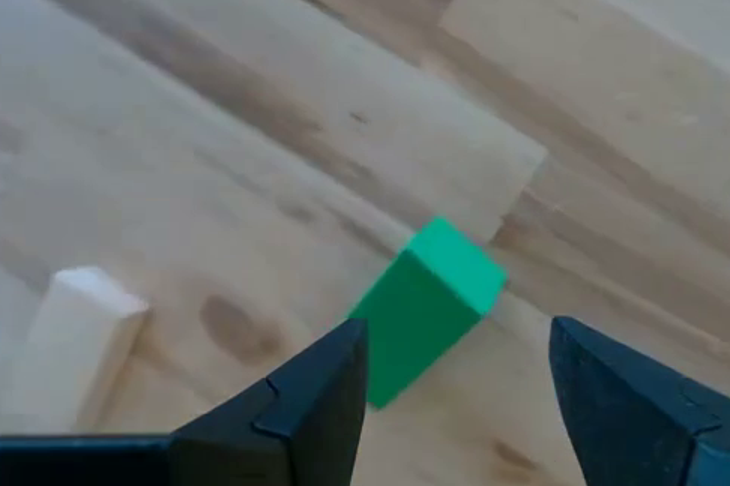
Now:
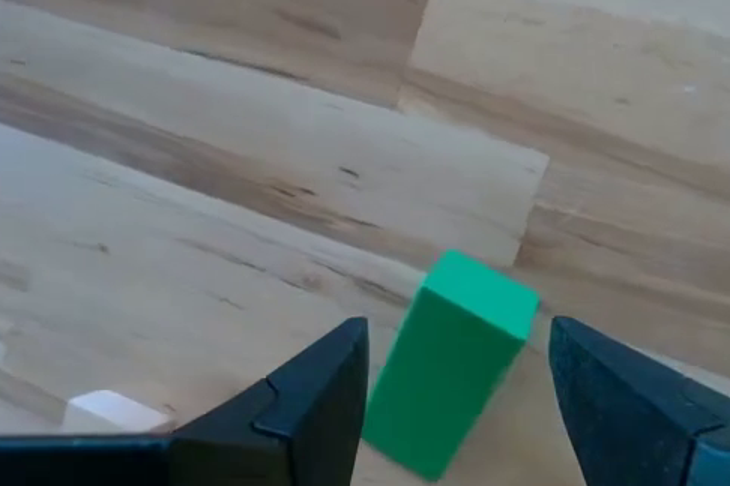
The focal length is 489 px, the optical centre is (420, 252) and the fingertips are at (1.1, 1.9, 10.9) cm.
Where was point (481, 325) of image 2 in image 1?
[451, 294]
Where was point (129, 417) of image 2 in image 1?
[111, 299]
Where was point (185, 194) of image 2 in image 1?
[198, 100]
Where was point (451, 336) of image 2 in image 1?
[422, 297]
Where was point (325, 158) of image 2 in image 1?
[339, 98]
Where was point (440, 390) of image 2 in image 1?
[402, 339]
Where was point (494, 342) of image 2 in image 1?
[459, 312]
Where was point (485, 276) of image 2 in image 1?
[464, 248]
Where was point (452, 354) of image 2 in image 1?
[420, 312]
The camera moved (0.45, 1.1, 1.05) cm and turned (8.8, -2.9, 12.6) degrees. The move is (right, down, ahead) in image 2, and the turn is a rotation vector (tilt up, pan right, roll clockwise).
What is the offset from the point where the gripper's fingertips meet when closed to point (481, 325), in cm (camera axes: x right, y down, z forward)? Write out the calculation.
Match in image 1: (451, 294)
Lens distortion: small
Without the rotation = (451, 294) rotated by (-8.8, 2.9, -12.6) degrees = (494, 360)
Parallax in y = 360 - 325 = 35 px
Pixels from centre = 360 - 252 = 108 px
Depth = (focal length * move down - pixels from centre * move ahead) / parallax = (489 * 1.1 - 108 * 1.05) / 35 = (537.9 - 113.4) / 35 = 424.5 / 35 = 12.1 cm
Right of the camera = (x - centre x) * depth / focal length = (481 - 420) * 12.1 / 489 = 1.5 cm
Down from the camera = (y - centre y) * depth / focal length = (325 - 252) * 12.1 / 489 = 1.8 cm
Offset = (right, down, depth) - fingertips = (1.5, 1.8, 12.1) - (1.1, 1.9, 10.9) = (0.4, -0.1, 1.2) cm
Between the fingers? maybe
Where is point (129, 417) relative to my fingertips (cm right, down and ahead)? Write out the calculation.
Match in image 1: (111, 299)
Lens distortion: small
Without the rotation = (111, 299) rotated by (-8.8, 2.9, -12.6) degrees = (160, 438)
Parallax in x = 160 - 129 = 31 px
Pixels from centre = 160 - 420 = -260 px
Depth = (focal length * move right - pixels from centre * move ahead) / parallax = (489 * 0.45 - (-260) * 1.05) / 31 = (220.05 - (-273)) / 31 = 493.05 / 31 = 15.9 cm
Right of the camera = (x - centre x) * depth / focal length = (129 - 420) * 15.9 / 489 = -9.5 cm
Down from the camera = (y - centre y) * depth / focal length = (417 - 252) * 15.9 / 489 = 5.4 cm
Offset = (right, down, depth) - fingertips = (-9.5, 5.4, 15.9) - (1.1, 1.9, 10.9) = (-10.6, 3.5, 5.0) cm
Between the fingers? no
